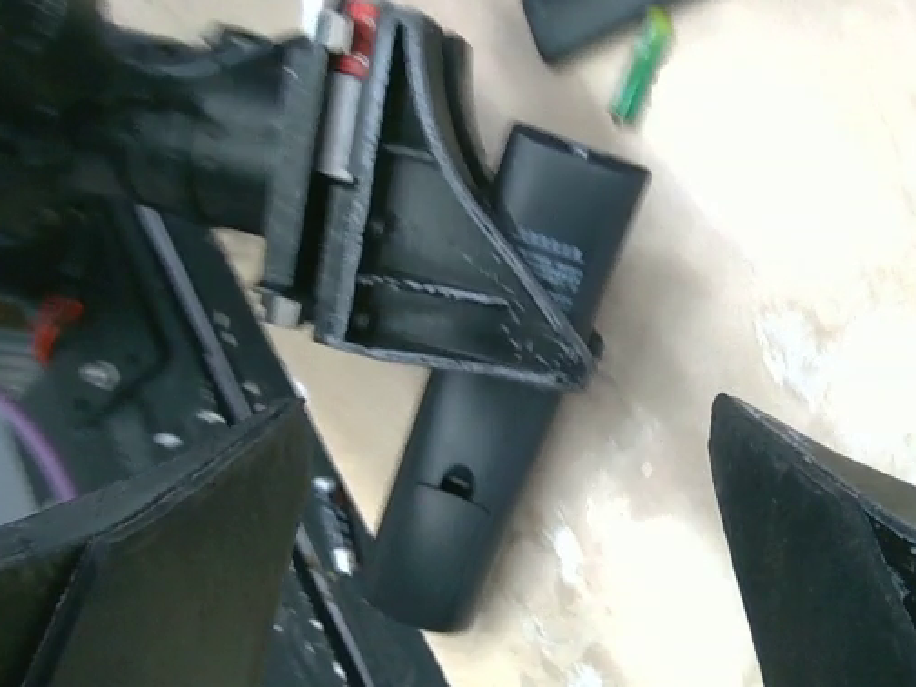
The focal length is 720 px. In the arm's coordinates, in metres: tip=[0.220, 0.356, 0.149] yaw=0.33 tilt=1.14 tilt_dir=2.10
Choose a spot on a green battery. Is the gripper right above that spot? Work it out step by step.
Green battery: pixel (655, 39)
Where the gripper would land: (645, 446)
Gap right in the picture ~ 0.014 m
Gap up in the picture ~ 0.154 m
Picture right, in the arm's axes = (cos(yaw), sin(yaw)) = (cos(0.33), sin(0.33)) = (0.946, 0.324)
Picture up, in the arm's axes = (-sin(yaw), cos(yaw)) = (-0.324, 0.946)
Move = gap right * picture right + gap up * picture up = 0.014 * (0.946, 0.324) + 0.154 * (-0.324, 0.946) = (-0.037, 0.150) m
Goal = tip + move = (0.220, 0.356) + (-0.037, 0.150) = (0.183, 0.506) m
Distance to move = sqrt((-0.037)**2 + 0.150**2) = 0.154 m
Lined up (within 0.02 m)? 0.154 >= 0.02, so no
